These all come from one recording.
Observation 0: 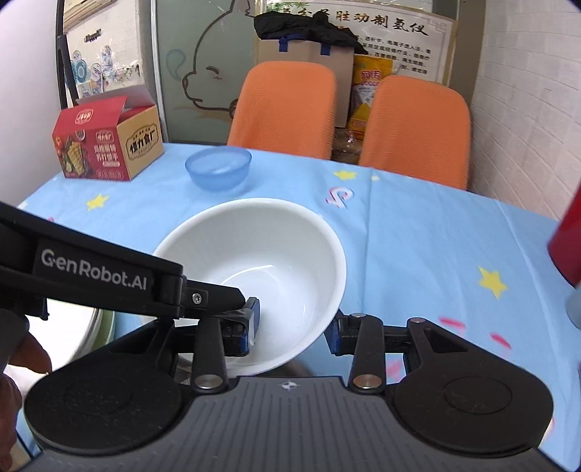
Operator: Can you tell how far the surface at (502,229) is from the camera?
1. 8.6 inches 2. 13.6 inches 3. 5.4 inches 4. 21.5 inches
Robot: 2. 13.6 inches
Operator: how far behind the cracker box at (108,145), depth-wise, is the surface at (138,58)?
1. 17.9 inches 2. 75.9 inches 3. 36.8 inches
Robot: 3. 36.8 inches
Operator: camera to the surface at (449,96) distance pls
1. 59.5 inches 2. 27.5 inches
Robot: 2. 27.5 inches
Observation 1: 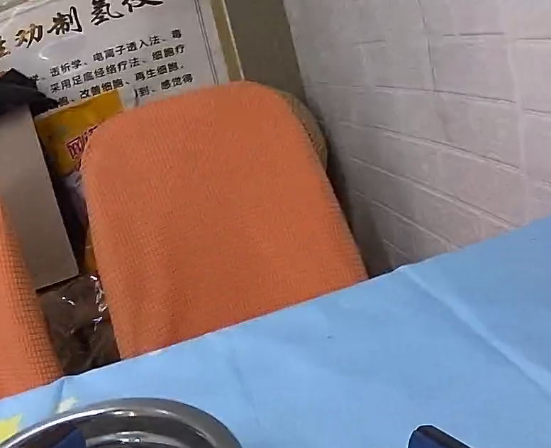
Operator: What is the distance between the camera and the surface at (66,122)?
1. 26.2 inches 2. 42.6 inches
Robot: 2. 42.6 inches
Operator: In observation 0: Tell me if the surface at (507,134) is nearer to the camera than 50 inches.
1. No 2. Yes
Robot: 2. Yes
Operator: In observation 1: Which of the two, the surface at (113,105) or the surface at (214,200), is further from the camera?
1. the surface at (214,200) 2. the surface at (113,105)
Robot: 2. the surface at (113,105)
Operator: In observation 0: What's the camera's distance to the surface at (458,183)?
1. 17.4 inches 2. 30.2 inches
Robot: 2. 30.2 inches
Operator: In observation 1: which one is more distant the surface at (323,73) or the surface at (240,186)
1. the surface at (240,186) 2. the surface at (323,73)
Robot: 2. the surface at (323,73)
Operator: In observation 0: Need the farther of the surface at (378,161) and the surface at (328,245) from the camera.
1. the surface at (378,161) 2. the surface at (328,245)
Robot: 1. the surface at (378,161)
